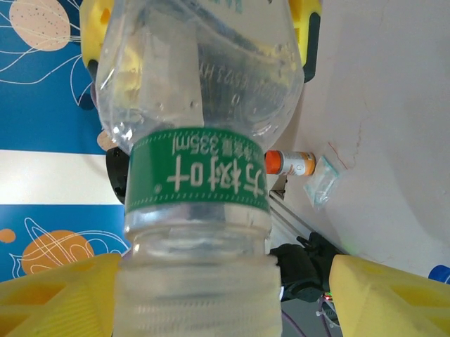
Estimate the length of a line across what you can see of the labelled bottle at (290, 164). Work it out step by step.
True size ≈ 4.9 cm
Edges: (290, 152), (290, 175)
Size in pixels = 175 - 152 = 23 px
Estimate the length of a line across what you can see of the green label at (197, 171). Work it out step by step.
True size ≈ 1.9 cm
Edges: (197, 128), (197, 201)
Size in pixels = 201 - 128 = 73 px
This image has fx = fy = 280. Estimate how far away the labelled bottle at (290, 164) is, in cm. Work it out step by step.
Depth = focal length * true size / size in pixels = 280 * 4.9 / 23 = 59.7 cm
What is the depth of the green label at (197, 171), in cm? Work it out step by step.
Depth = focal length * true size / size in pixels = 280 * 1.9 / 73 = 7.3 cm
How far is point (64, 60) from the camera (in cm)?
54.8
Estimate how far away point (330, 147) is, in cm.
56.4
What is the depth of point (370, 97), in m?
0.472
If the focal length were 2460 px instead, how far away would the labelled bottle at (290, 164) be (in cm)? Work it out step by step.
Depth = focal length * true size / size in pixels = 2460 * 4.9 / 23 = 524.1 cm
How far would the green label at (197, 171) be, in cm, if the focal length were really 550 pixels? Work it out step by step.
Depth = focal length * true size / size in pixels = 550 * 1.9 / 73 = 14.3 cm
